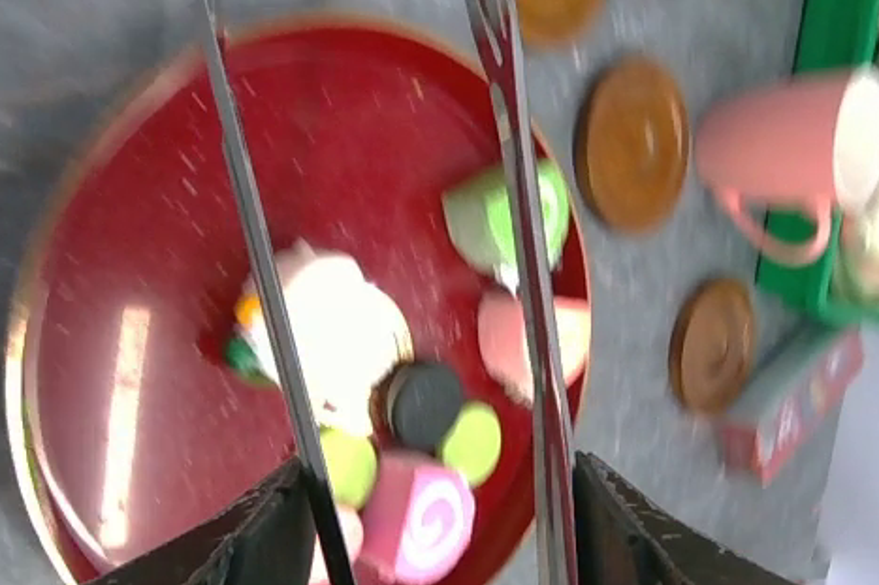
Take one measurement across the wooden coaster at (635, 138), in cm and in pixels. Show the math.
Real span ≈ 10.5 cm
Opposite edges: (626, 230), (639, 56)
Apparent span = √((639 − 626)² + (230 − 56)²) = 174 px
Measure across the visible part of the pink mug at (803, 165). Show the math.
Real span ≈ 10.9 cm
Opposite edges: (778, 85), (828, 241)
Apparent span = √((828 − 778)² + (241 − 85)²) = 164 px
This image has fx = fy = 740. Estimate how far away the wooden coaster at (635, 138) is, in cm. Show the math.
Distance from the camera = focal length × real span ÷ apparent span = 740 × 10.5 ÷ 174 = 44.7 cm
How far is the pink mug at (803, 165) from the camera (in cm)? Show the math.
Distance from the camera = focal length × real span ÷ apparent span = 740 × 10.9 ÷ 164 = 49.2 cm
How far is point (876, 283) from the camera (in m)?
0.659
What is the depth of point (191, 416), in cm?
30.4
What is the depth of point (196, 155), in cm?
28.8
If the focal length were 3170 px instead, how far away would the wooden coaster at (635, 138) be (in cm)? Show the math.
Distance from the camera = focal length × real span ÷ apparent span = 3170 × 10.5 ÷ 174 = 191.3 cm
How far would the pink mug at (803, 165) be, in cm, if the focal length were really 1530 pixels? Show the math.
Distance from the camera = focal length × real span ÷ apparent span = 1530 × 10.9 ÷ 164 = 101.7 cm
